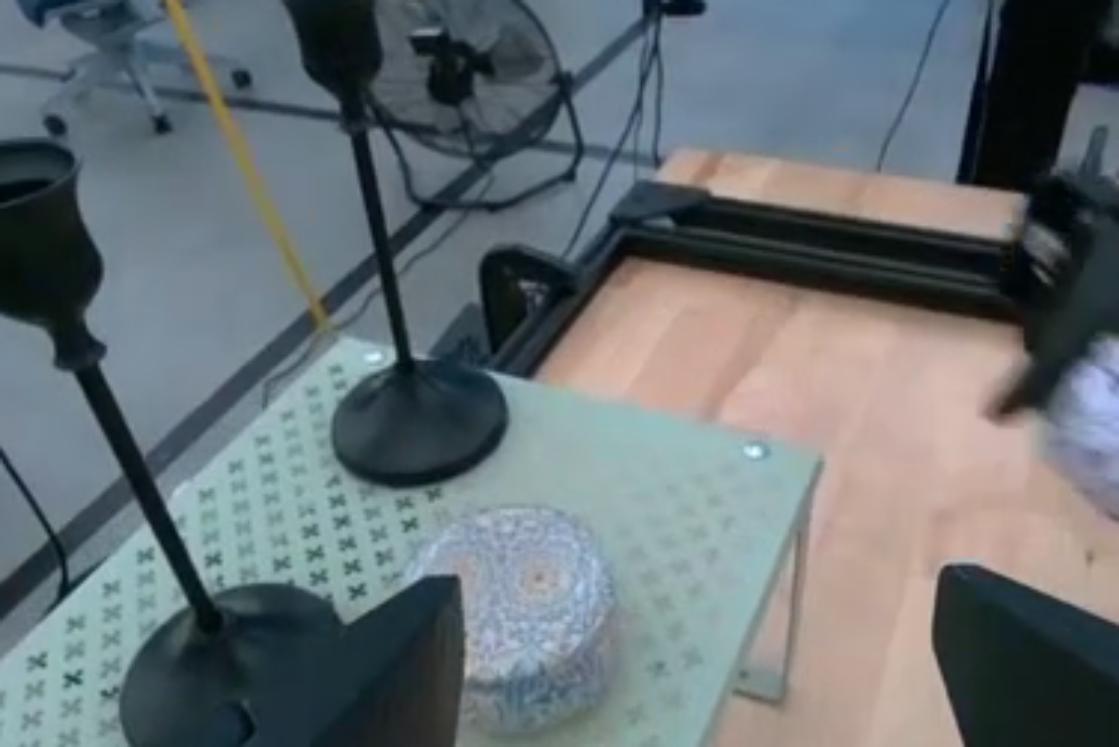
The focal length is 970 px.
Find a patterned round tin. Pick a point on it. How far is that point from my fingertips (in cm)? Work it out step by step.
Where the fingertips would meet: at (692, 603), depth ≈ 11.0 cm
Patterned round tin: at (522, 605), depth ≈ 26.5 cm
Ahead = object depth − fingertip depth = 26.5 − 11.0 = 15.5 cm
Right of the fingertips ≈ -3.2 cm
Down from the fingertips ≈ 2.8 cm
Distance = √(ahead² + right² + down²) = √(15.5² + (-3.2)² + 2.8²) = 16.1 cm
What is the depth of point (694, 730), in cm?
27.2
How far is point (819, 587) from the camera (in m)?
0.48
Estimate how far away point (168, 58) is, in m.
3.19
